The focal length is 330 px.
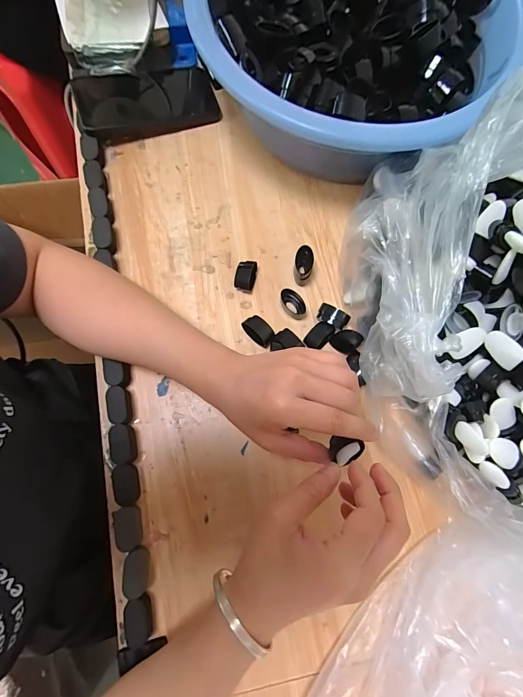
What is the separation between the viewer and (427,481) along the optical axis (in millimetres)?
303

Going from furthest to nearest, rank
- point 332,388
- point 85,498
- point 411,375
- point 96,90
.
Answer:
point 96,90, point 85,498, point 411,375, point 332,388

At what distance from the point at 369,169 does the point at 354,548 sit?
375 mm

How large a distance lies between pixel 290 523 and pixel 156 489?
6.50 inches

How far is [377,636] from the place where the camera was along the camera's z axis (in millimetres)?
274

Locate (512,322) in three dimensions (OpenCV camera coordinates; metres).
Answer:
(0.227, -0.022, 0.293)

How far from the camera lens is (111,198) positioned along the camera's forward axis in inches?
16.06

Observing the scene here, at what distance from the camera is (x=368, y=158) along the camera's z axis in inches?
14.12

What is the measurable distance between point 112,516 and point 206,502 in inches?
3.51

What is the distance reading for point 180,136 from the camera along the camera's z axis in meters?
0.44

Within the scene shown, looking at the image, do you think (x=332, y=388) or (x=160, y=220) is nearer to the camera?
(x=332, y=388)

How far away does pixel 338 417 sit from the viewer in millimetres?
221

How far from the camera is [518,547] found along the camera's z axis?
0.26 m

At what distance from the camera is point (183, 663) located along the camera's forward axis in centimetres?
21.1

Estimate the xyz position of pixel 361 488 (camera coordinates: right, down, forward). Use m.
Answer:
(0.066, 0.092, 0.207)

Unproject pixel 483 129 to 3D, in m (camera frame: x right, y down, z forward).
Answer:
(0.173, -0.168, 0.264)

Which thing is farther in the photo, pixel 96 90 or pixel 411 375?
pixel 96 90

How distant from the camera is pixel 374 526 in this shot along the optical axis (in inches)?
7.42

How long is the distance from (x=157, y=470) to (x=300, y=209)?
340mm

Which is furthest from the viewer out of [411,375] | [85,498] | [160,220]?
[160,220]

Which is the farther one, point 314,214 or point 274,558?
point 314,214

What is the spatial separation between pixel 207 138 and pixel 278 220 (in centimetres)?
14.5

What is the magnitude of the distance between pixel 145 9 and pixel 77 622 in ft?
2.41
